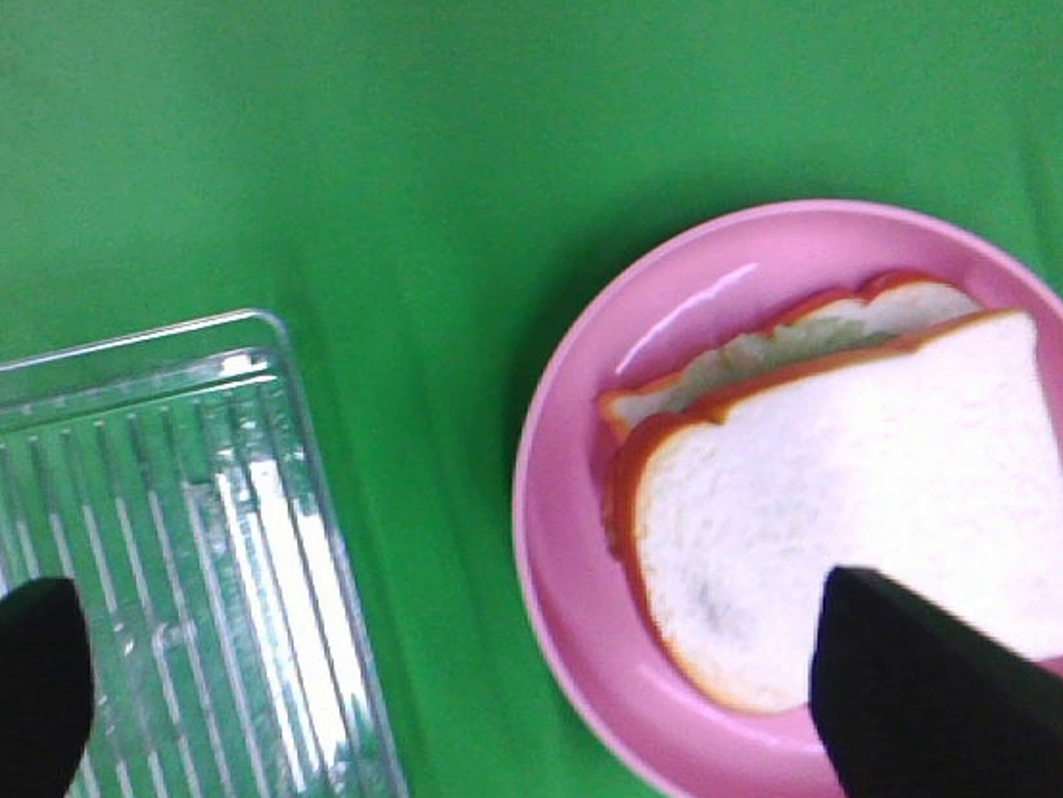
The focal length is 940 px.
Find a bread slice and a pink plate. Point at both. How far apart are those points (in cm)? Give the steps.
Bread slice: at (897, 302), depth ≈ 31.2 cm
Pink plate: at (755, 775), depth ≈ 31.8 cm
Difference across the image ≈ 16.3 cm
Depth difference = 31.8 − 31.2 = 0.6 cm
Total distance = √(difference across the image² + depth difference²) = √(16.3² + 0.6²) = 16.3 cm
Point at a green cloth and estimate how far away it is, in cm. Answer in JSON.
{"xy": [413, 164], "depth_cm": 32.8}
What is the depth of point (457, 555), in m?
0.331
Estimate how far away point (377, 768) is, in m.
0.330
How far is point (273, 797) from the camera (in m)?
0.328
